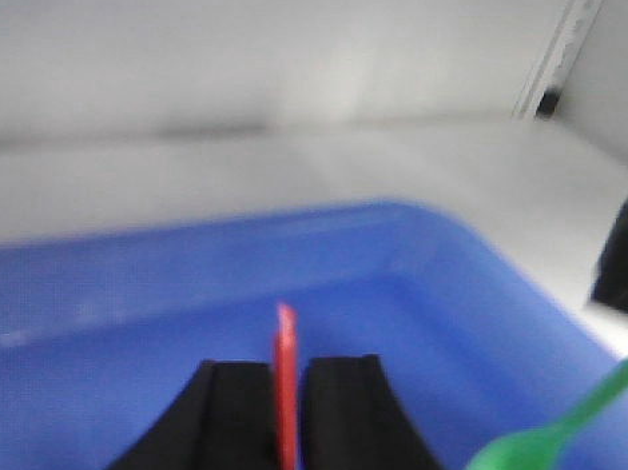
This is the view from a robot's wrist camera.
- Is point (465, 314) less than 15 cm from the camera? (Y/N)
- N.
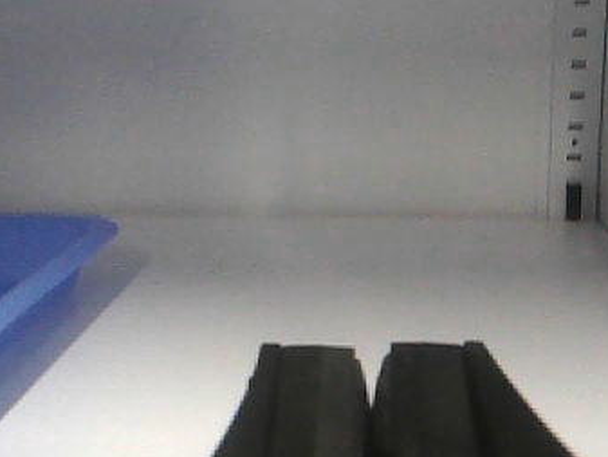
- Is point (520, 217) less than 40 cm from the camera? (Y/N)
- N.
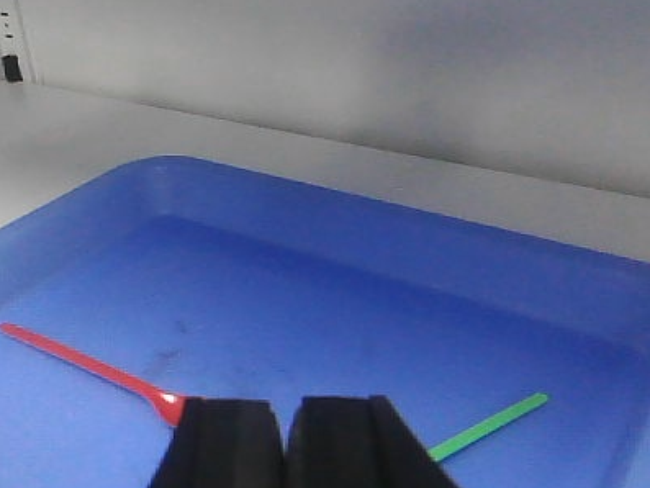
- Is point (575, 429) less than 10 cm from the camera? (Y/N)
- N.
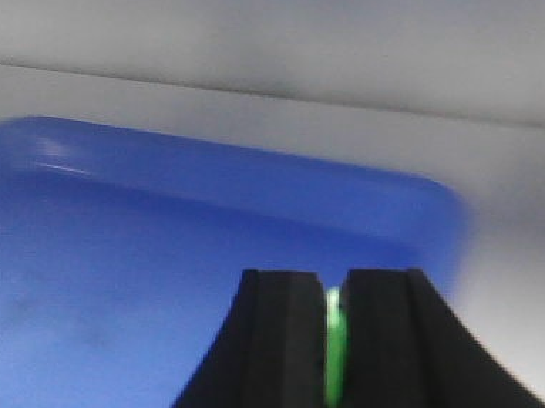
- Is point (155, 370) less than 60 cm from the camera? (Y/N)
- Y.
